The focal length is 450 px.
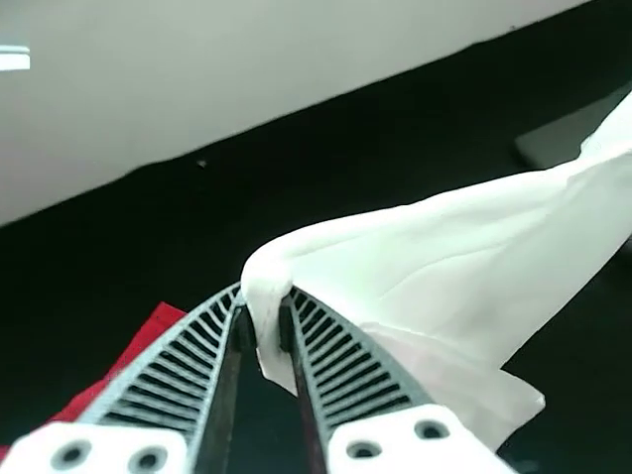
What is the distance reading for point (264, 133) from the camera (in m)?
0.544

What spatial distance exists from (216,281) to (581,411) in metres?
0.356

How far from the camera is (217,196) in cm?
52.5

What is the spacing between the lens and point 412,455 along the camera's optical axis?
0.072 m

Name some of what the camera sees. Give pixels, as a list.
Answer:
- red cloth [157,324]
- white shirt [454,268]

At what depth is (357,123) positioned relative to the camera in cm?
54.6

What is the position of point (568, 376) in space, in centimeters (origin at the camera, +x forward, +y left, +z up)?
(36.5, -20.4, -11.3)

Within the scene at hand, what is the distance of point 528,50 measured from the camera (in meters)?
0.573

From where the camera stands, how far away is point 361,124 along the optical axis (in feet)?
1.790

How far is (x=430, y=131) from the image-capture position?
1.782ft

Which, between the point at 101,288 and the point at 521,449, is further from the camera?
the point at 101,288

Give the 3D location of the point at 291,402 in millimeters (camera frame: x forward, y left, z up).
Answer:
(419, 23, -154)

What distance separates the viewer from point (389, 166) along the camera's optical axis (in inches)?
20.87

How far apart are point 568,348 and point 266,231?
314mm

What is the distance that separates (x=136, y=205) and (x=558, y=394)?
0.463 m

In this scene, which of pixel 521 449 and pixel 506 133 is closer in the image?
pixel 521 449

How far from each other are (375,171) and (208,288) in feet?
0.766
